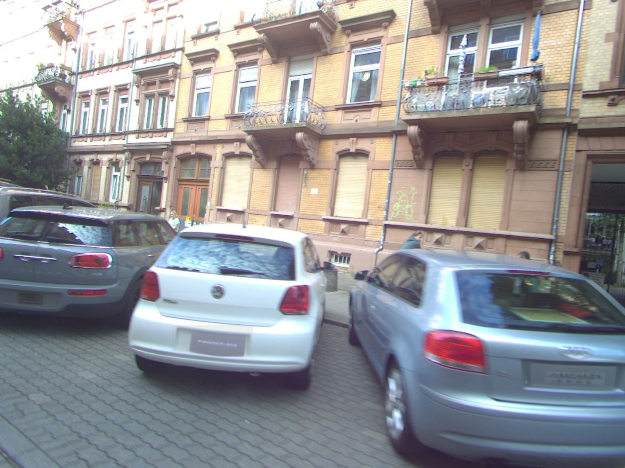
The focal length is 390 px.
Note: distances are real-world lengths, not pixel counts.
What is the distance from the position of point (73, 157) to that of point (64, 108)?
3721mm

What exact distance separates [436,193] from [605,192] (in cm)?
681

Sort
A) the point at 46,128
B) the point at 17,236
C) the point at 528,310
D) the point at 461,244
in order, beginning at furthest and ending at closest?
the point at 46,128 → the point at 461,244 → the point at 17,236 → the point at 528,310

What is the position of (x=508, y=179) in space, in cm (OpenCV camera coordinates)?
(526, -141, 1014)

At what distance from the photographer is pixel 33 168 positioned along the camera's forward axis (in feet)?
70.8

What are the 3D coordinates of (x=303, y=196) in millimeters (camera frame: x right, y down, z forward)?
(-292, -1299, 14068)

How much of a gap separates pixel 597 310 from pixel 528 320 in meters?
0.61

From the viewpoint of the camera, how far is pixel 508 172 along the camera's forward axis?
1013 cm

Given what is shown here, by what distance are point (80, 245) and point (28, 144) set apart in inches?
769

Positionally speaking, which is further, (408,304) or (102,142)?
(102,142)

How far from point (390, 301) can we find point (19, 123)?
78.9 ft

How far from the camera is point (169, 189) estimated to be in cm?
1847

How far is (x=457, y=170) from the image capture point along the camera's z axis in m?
11.1

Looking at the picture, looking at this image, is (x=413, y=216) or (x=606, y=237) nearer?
(x=413, y=216)

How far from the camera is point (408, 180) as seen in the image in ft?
38.4

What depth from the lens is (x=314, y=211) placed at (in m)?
13.8

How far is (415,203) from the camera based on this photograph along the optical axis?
11557 millimetres

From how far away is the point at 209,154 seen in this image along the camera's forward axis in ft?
56.1

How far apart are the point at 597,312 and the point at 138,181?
68.8 feet

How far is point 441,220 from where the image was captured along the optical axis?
1128cm

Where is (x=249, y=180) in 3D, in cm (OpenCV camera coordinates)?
(-250, -208, 1586)

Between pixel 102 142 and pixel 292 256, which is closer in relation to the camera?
pixel 292 256

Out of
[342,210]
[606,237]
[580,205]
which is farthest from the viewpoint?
[606,237]
